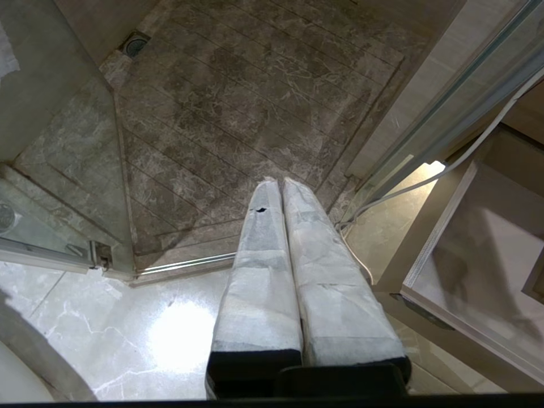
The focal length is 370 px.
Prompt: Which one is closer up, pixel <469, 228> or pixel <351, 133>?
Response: pixel <469, 228>

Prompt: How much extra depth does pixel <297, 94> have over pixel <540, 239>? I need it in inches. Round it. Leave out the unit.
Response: 9

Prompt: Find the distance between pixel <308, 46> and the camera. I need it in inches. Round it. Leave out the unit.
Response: 32

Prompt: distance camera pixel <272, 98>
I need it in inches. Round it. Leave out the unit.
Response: 30

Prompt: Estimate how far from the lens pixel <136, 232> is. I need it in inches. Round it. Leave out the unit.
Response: 27

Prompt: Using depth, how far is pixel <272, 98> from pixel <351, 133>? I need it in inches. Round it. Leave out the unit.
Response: 7

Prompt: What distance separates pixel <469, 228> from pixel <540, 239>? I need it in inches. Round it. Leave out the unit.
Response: 4

